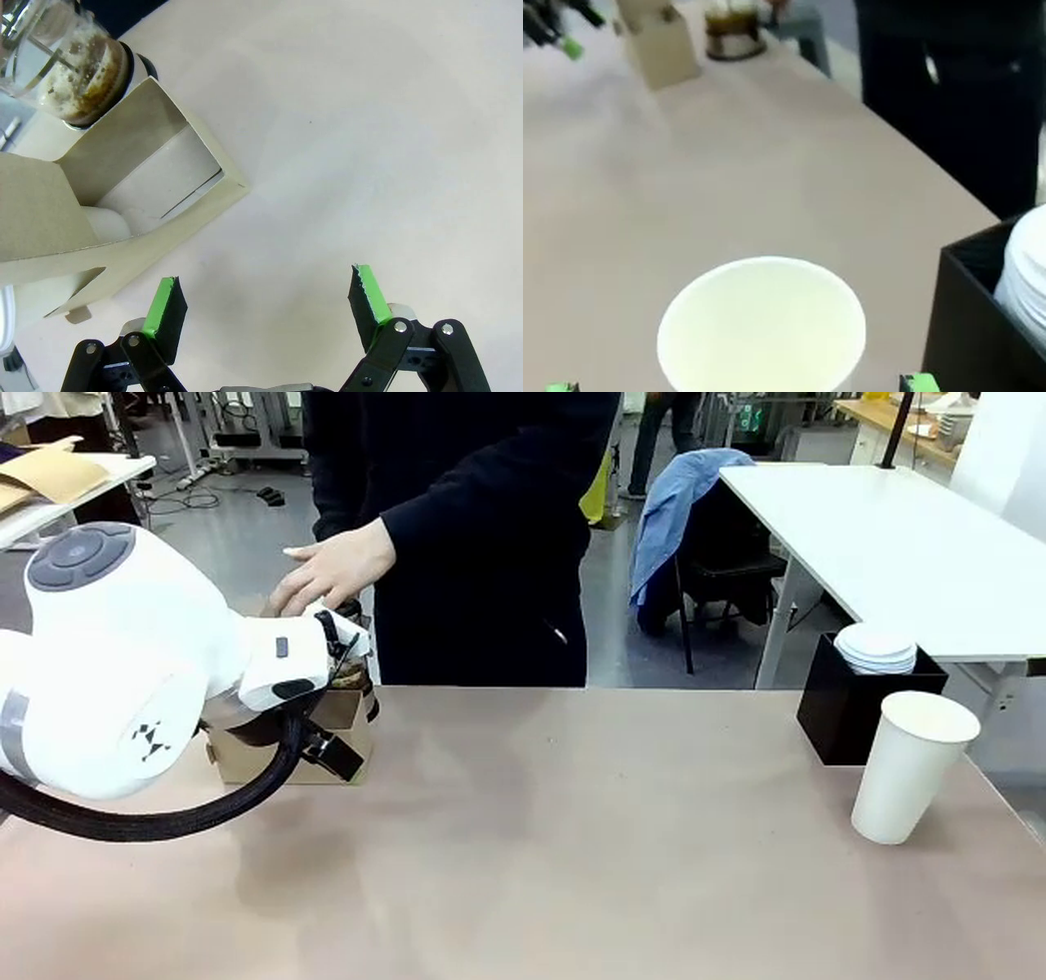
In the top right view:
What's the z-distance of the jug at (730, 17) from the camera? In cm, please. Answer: Looks like 85.4 cm.
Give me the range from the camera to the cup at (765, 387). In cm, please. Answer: Maybe 30.2 cm.
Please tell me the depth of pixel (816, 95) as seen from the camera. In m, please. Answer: The depth is 0.750 m.
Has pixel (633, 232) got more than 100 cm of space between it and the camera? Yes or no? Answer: no
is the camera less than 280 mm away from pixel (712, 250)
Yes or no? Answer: no
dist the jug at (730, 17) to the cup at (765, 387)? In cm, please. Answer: Roughly 67.8 cm.
